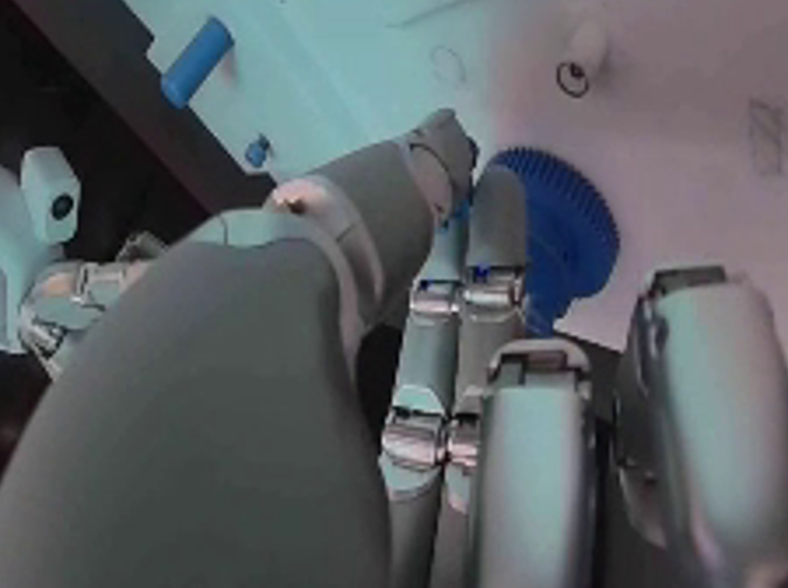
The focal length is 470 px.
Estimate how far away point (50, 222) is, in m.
0.292
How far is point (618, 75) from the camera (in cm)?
10.8
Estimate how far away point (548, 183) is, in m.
0.146
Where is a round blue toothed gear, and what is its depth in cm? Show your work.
Pixel: (572, 232)
Endpoints: (548, 155), (577, 299)
Apparent size = √((577 − 548)² + (299 − 155)²) = 147 px
True size ≈ 4.9 cm
Distance from the camera = focal length × true size ÷ apparent size = 470 × 4.9 ÷ 147 = 15.7 cm
